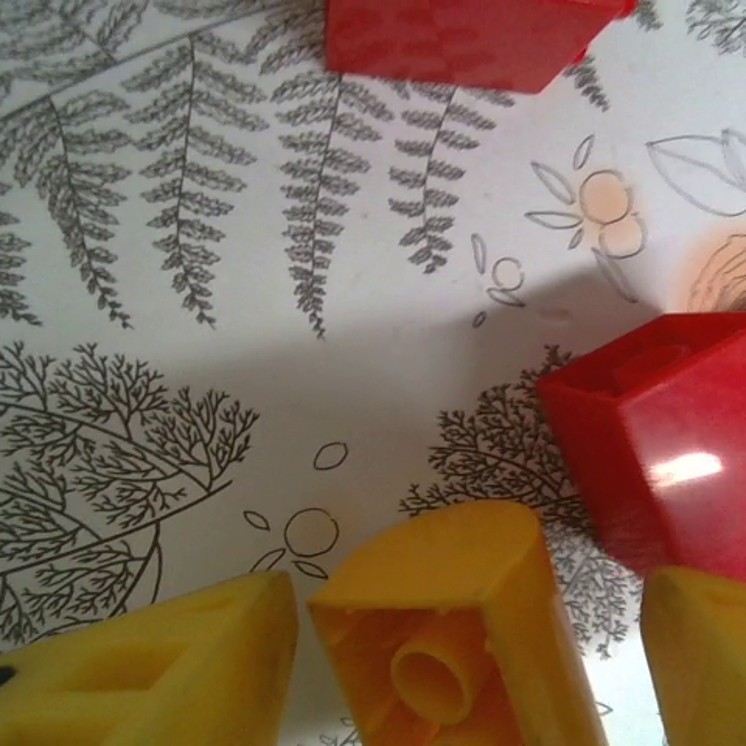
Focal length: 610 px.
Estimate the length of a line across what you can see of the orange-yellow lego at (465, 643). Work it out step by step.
Physical size: about 3.3 cm
Edges: (339, 682), (565, 614)
Size in the image = sqrt((565 - 339)^2 + (682 - 614)^2) = 236 px
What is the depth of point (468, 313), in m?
0.110
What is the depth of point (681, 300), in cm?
12.0
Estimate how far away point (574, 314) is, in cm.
11.5
